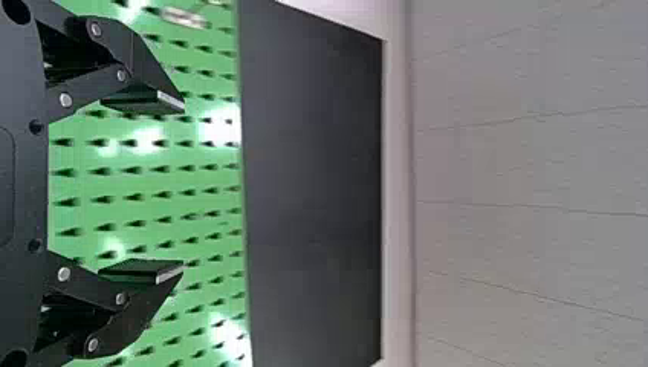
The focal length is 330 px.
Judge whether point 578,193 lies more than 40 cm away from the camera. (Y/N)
Y
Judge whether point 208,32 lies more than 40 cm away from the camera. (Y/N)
Y
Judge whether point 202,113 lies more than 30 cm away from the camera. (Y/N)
Y
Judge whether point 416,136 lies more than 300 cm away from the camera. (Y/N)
N
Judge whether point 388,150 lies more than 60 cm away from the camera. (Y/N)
Y
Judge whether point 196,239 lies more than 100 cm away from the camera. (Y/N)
N
